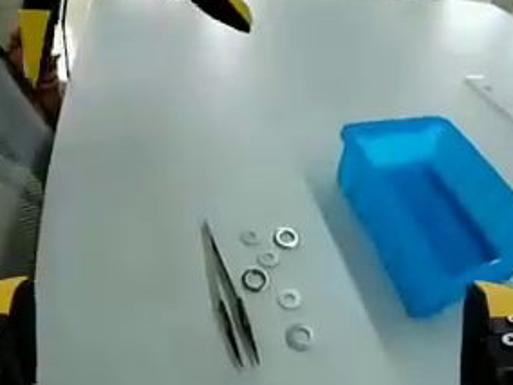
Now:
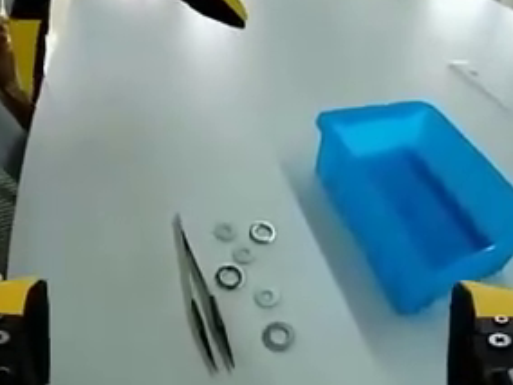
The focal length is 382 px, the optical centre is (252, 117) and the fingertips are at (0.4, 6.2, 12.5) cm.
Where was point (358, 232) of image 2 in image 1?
[377, 240]
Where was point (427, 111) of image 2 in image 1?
[443, 125]
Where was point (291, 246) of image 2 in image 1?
[313, 252]
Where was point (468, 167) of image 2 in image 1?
[481, 181]
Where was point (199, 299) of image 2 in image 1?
[226, 300]
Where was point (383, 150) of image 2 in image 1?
[402, 163]
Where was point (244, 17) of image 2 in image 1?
[250, 22]
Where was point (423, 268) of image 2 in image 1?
[437, 275]
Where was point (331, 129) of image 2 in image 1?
[354, 141]
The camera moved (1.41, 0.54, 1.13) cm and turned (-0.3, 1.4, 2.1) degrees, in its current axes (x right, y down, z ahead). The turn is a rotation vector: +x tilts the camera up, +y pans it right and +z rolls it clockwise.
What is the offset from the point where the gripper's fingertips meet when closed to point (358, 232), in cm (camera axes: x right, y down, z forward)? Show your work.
Same point in image 1: (377, 240)
Lens distortion: too large to triangulate
Depth by eye ≈ 26.1 cm
Right of the camera ≈ 7.7 cm
Down from the camera ≈ 8.3 cm
Offset = (right, down, depth) − fingertips = (7.7, 8.3, 26.1) − (0.4, 6.2, 12.5) = (7.3, 2.1, 13.6) cm
Between the fingers? no
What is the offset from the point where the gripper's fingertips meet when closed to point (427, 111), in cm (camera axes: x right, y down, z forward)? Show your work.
Same point in image 1: (443, 125)
Lens distortion: too large to triangulate
Depth by eye ≈ 33.1 cm
Right of the camera ≈ 16.4 cm
Down from the camera ≈ -0.6 cm
Offset = (right, down, depth) − fingertips = (16.4, -0.6, 33.1) − (0.4, 6.2, 12.5) = (16.0, -6.8, 20.6) cm
Between the fingers? no
